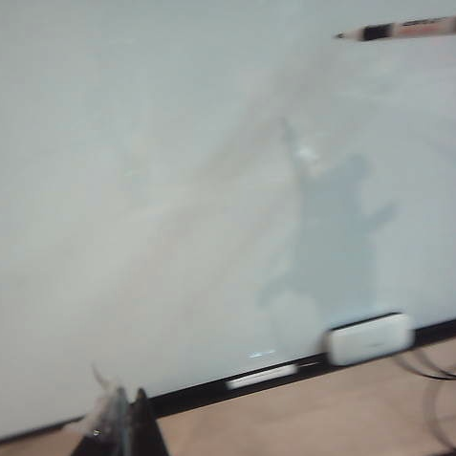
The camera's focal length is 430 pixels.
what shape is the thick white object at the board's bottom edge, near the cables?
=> Rounded rectangular block
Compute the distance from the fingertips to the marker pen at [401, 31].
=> 40.5cm
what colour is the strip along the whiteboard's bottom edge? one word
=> Black
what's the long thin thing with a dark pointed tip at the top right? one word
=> Marker
